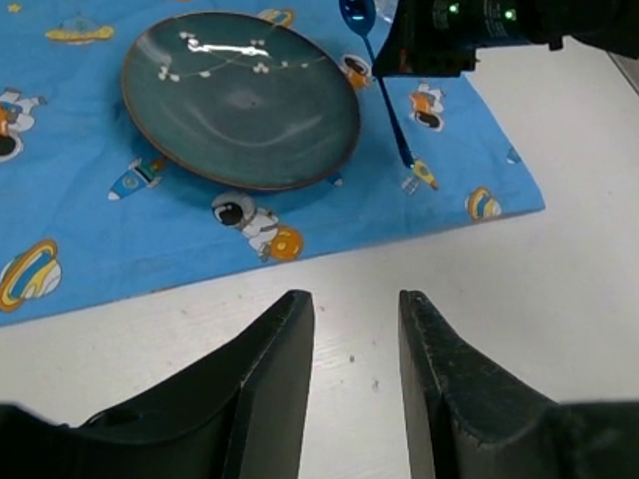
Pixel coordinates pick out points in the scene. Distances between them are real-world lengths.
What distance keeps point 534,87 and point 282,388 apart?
727 millimetres

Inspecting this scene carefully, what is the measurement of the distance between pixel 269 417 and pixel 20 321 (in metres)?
0.377

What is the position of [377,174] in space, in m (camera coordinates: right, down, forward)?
(0.056, -0.062, 0.579)

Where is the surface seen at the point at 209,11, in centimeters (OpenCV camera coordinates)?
(-10.6, -22.0, 59.4)

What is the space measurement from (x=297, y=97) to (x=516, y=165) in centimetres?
24.9

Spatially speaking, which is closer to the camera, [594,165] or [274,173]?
[274,173]

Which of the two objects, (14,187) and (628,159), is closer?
(14,187)

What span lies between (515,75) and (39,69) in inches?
20.80

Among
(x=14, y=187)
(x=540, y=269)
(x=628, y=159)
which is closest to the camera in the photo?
(x=14, y=187)

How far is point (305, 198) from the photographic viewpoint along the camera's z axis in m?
0.540

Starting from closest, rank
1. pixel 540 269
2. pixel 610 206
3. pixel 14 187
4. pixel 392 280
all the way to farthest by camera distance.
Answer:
pixel 14 187
pixel 392 280
pixel 540 269
pixel 610 206

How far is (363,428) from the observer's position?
44.5cm

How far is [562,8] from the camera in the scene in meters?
0.388

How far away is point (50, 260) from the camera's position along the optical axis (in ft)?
1.462

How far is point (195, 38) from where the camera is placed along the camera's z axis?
1.907ft

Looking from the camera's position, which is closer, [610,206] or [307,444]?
[307,444]

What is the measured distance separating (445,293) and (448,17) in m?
0.230

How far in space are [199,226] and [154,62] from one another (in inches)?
6.51

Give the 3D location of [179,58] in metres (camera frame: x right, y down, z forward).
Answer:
(-0.127, -0.166, 0.569)

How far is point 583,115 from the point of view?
2.435ft

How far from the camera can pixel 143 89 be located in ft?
1.740

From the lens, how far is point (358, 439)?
440 mm

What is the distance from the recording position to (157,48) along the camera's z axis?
1.832ft
